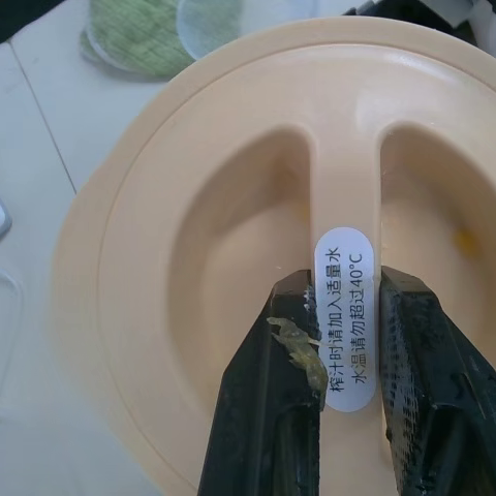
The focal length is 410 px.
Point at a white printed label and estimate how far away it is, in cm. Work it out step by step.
Location: (343, 252)
Opposite edges: (342, 227), (349, 411)
Size in the image = sqrt((349 - 342)**2 + (411 - 227)**2) = 184 px
Actual size ~ 4.4 cm
Distance = focal length * actual size / size in the image = 410 * 4.4 / 184 = 9.8 cm
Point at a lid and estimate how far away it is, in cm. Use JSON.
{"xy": [380, 128], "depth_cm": 10.5}
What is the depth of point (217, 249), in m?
0.12
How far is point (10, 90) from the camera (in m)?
0.43
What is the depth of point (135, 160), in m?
0.11
